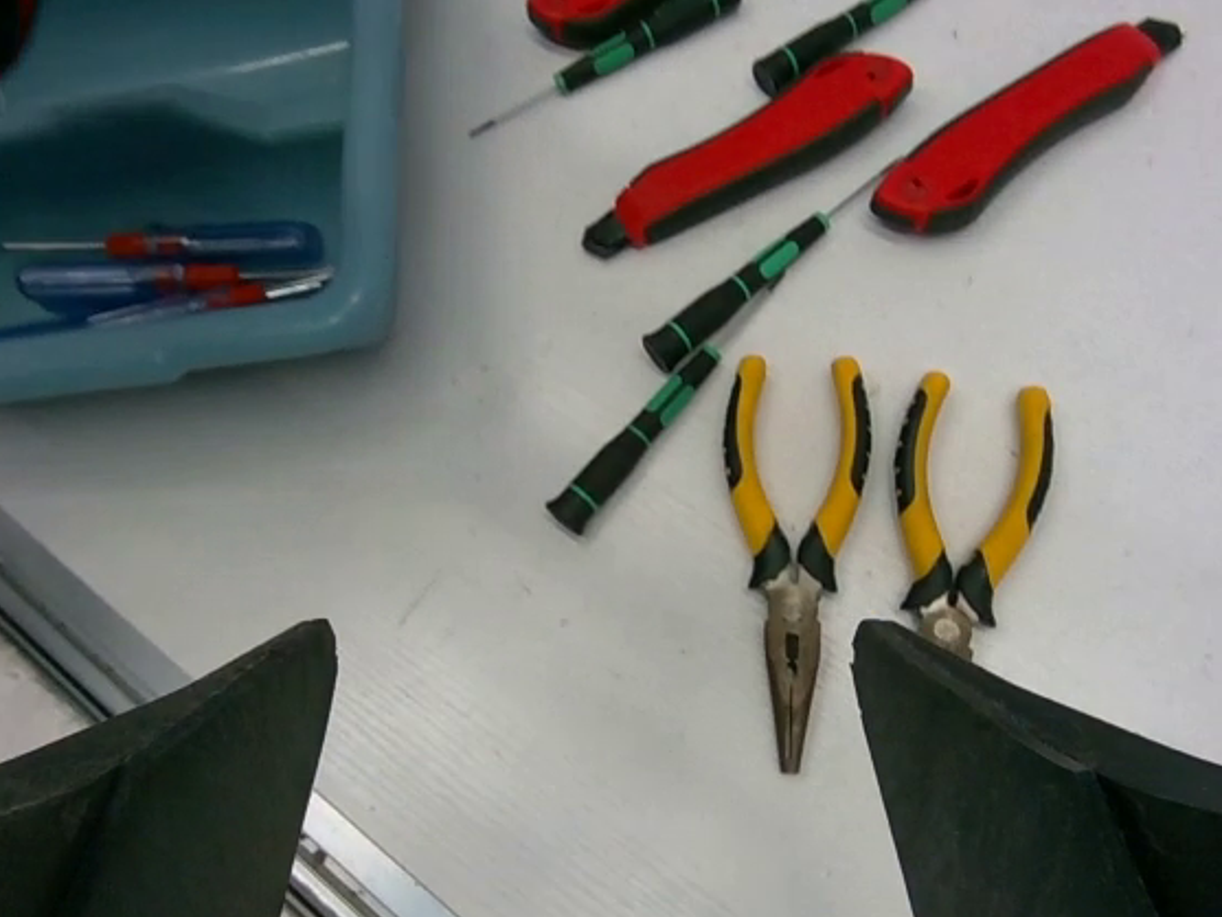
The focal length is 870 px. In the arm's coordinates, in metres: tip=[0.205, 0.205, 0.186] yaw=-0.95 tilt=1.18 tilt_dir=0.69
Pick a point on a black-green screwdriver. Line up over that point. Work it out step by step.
Black-green screwdriver: at (670, 20)
Going straight down, the gripper lands at: (687, 737)
Error right in the picture ~ 0.009 m
Error up in the picture ~ 0.333 m
Picture right, in the arm's axes = (cos(yaw), sin(yaw)) = (cos(-0.95), sin(-0.95)) = (0.582, -0.813)
Picture up, in the arm's axes = (-sin(yaw), cos(yaw)) = (0.813, 0.582)
Move = error right * picture right + error up * picture up = 0.009 * (0.582, -0.813) + 0.333 * (0.813, 0.582) = (0.276, 0.186) m
Target = tip + move = (0.205, 0.205) + (0.276, 0.186) = (0.481, 0.391) m
Length of the move = sqrt(0.276**2 + 0.186**2) = 0.333 m
Lined up already (within 0.02 m)? 0.333 >= 0.02, so no
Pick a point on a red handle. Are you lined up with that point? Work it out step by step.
Red handle: at (944, 185)
Going straight down, the gripper lands at: (687, 737)
Error right in the picture ~ 0.120 m
Error up in the picture ~ 0.217 m
Picture right, in the arm's axes = (cos(yaw), sin(yaw)) = (cos(-0.95), sin(-0.95)) = (0.582, -0.813)
Picture up, in the arm's axes = (-sin(yaw), cos(yaw)) = (0.813, 0.582)
Move = error right * picture right + error up * picture up = 0.120 * (0.582, -0.813) + 0.217 * (0.813, 0.582) = (0.246, 0.029) m
Target = tip + move = (0.205, 0.205) + (0.246, 0.029) = (0.451, 0.234) m
Length of the move = sqrt(0.246**2 + 0.029**2) = 0.248 m
Lined up (within 0.02 m)? 0.248 >= 0.02, so no
